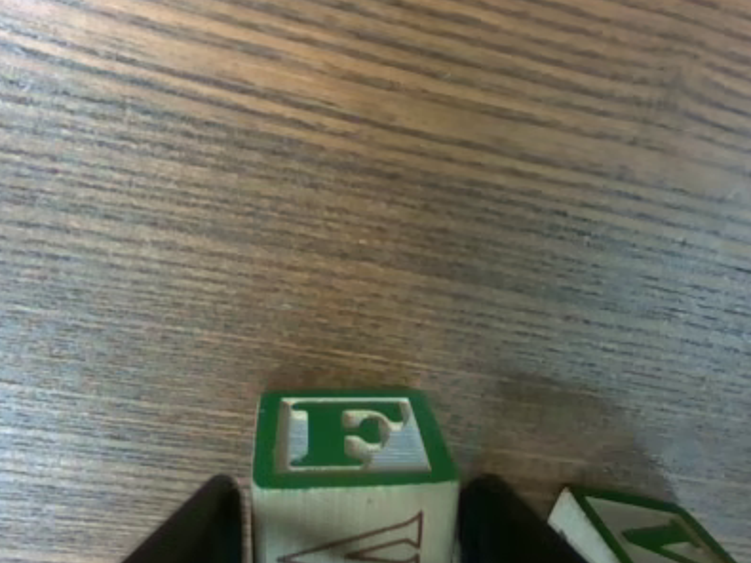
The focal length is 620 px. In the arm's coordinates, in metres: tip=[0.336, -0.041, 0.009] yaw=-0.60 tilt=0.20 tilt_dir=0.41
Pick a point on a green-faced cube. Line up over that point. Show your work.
Green-faced cube: pixel (352, 465)
Where the gripper would land: (355, 507)
Gap right in the picture ~ 0.000 m
Gap up in the picture ~ 0.009 m
Picture right, in the arm's axes = (cos(yaw), sin(yaw)) = (cos(-0.60), sin(-0.60)) = (0.825, -0.565)
Picture up, in the arm's axes = (-sin(yaw), cos(yaw)) = (0.565, 0.825)
Move = gap right * picture right + gap up * picture up = 0.000 * (0.825, -0.565) + 0.009 * (0.565, 0.825) = (0.005, 0.007) m
New position = tip + move = (0.336, -0.041) + (0.005, 0.007) = (0.341, -0.034) m
Length of the move = sqrt(0.005**2 + 0.007**2) = 0.009 m
Lined up before the move (within 0.02 m)? 0.009 < 0.02, so yes
